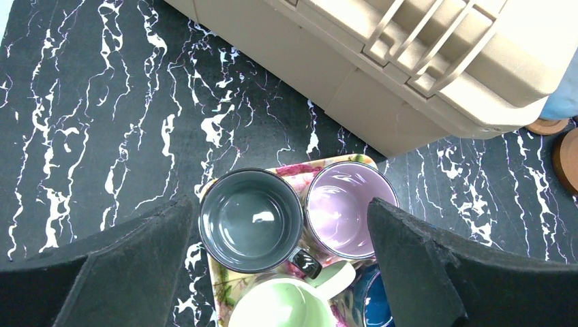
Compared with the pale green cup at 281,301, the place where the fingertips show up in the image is higher.
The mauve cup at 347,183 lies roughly 16.8 centimetres from the fingertips.
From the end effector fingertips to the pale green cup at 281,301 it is 15.8 centimetres.
